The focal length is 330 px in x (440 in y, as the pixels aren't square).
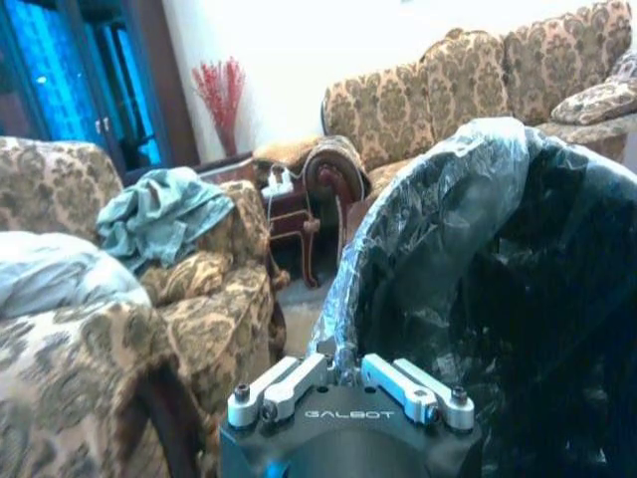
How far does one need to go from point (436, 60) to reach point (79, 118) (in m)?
2.755

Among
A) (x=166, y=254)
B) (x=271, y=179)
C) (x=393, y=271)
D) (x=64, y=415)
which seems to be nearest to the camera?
(x=393, y=271)

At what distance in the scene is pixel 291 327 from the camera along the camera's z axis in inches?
71.85

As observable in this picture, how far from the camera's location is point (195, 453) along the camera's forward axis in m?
0.750

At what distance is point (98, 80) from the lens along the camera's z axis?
2372 mm

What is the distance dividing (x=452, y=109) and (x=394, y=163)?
0.495 meters

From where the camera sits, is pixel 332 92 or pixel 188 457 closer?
pixel 188 457

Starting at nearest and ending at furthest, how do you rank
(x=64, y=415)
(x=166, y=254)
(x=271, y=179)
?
(x=64, y=415), (x=166, y=254), (x=271, y=179)

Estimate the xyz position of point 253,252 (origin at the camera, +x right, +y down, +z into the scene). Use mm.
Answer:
(-291, 37, 1349)

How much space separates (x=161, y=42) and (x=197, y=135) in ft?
1.933

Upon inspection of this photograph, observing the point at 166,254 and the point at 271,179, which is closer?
the point at 166,254

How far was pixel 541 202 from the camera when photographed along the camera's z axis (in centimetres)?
22.4

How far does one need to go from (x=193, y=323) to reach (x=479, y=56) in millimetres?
2256

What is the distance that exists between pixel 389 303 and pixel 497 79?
97.75 inches

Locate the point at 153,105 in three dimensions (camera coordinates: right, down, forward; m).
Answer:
(-1.253, -0.752, 2.379)

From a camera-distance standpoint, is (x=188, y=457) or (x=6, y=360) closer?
(x=6, y=360)

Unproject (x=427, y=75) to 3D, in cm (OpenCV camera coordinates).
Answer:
(75.0, -88.9, 231.0)

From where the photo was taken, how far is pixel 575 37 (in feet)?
6.961

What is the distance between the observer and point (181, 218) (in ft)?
4.174

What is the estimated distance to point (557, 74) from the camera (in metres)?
2.146

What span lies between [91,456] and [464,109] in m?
2.425

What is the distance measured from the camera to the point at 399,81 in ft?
7.613

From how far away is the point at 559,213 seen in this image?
22.1 cm
